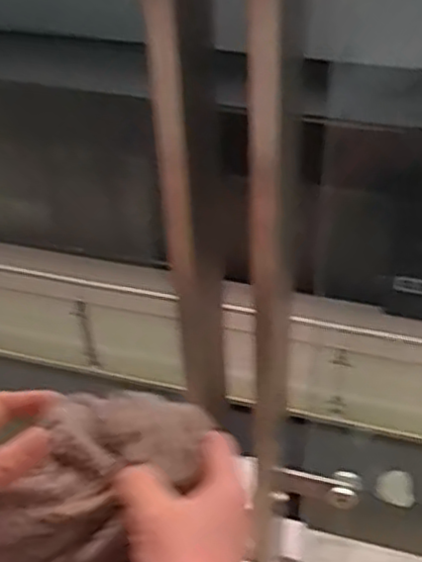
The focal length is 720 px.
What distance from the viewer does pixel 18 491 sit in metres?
0.38

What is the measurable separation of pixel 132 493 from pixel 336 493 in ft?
1.03

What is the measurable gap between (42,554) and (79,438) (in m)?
0.06

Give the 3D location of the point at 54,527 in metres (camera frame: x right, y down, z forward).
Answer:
(-0.083, 0.132, 0.379)

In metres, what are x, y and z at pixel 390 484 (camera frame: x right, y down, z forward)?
(0.160, 0.182, 0.621)

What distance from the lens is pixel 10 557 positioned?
0.37 metres

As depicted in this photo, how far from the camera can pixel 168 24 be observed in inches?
15.03

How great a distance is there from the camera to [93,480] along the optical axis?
392 mm

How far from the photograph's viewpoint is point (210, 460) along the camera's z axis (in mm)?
389

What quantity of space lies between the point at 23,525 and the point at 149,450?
0.08 meters

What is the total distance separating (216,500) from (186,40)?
0.861ft

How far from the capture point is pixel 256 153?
0.41 m

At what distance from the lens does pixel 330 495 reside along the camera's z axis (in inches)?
24.85

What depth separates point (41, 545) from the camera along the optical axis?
377mm

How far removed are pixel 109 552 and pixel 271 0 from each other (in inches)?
11.27

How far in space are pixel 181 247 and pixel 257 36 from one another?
144 millimetres

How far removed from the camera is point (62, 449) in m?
0.40

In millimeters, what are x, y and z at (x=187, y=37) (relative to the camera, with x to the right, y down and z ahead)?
(-13, -139, 437)
